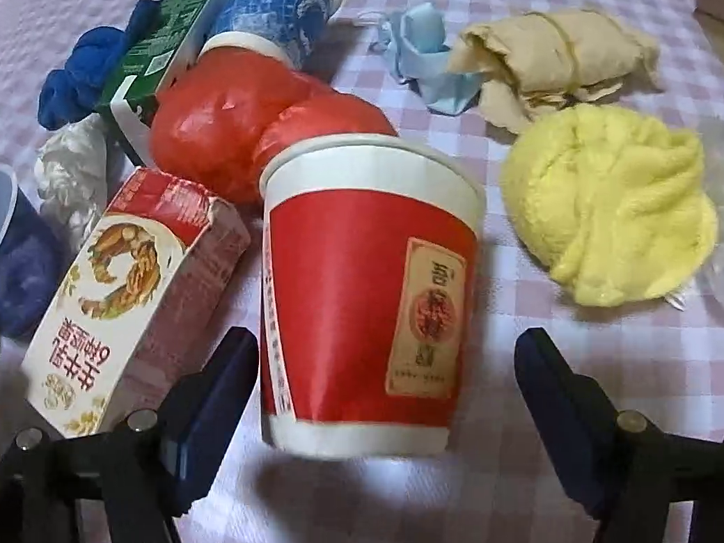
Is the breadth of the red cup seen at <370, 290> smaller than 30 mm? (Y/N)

N.

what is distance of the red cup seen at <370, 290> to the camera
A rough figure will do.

Around 10 cm.

